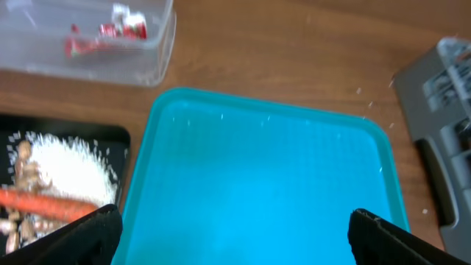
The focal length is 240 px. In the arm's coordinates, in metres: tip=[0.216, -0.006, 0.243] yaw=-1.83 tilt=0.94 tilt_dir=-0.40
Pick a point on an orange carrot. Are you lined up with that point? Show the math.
Orange carrot: at (66, 210)
Spot straight below the gripper: (199, 243)
Offset right in the picture: about -0.161 m
Offset up in the picture: about 0.032 m
Picture right, in the arm's axes = (cos(yaw), sin(yaw)) = (cos(-1.83), sin(-1.83)) = (-0.256, -0.967)
Picture up, in the arm's axes = (-sin(yaw), cos(yaw)) = (0.967, -0.256)
Move = offset right * picture right + offset up * picture up = -0.161 * (-0.256, -0.967) + 0.032 * (0.967, -0.256) = (0.072, 0.147) m
Goal = tip + move = (0.216, -0.006) + (0.072, 0.147) = (0.288, 0.141) m
Length of the move = sqrt(0.072^2 + 0.147^2) = 0.164 m
Lined up (within 0.02 m)? 0.164 >= 0.02, so no
